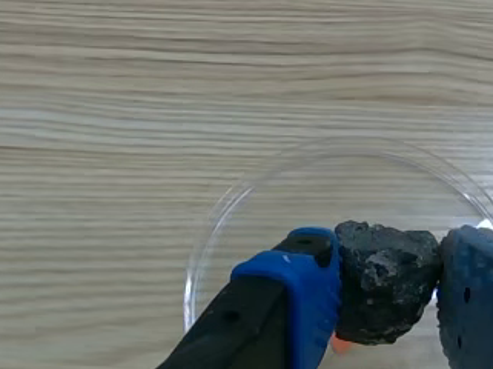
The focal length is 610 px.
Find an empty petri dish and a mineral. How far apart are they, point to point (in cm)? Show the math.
Empty petri dish: pixel (243, 216), depth ≈ 18.2 cm
Mineral: pixel (386, 279), depth ≈ 14.5 cm
Difference across the image ≈ 4.3 cm
Depth difference = 18.2 − 14.5 = 3.7 cm
Total distance = √(difference across the image² + depth difference²) = √(4.3² + 3.7²) = 5.7 cm
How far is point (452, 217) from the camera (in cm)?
18.2
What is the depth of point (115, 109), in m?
0.194
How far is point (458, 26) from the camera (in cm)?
20.3
